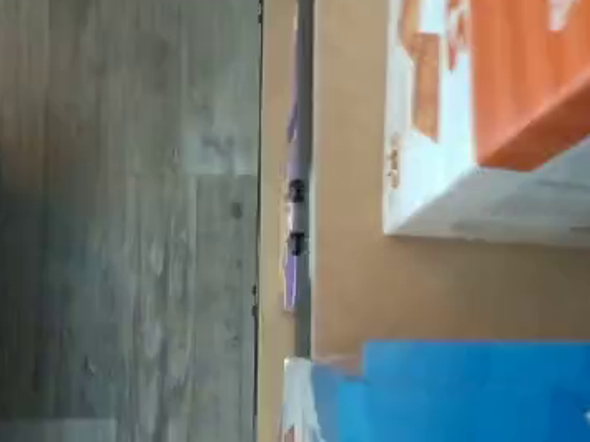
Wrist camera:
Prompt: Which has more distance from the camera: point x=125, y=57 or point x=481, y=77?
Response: Point x=125, y=57 is the farther one.

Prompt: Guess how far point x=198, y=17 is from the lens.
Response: 1.080 metres, roughly.

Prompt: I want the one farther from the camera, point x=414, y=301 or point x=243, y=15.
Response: Point x=243, y=15 sits farther back.

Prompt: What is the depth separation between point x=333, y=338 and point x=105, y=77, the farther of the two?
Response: Close to 0.738 metres.

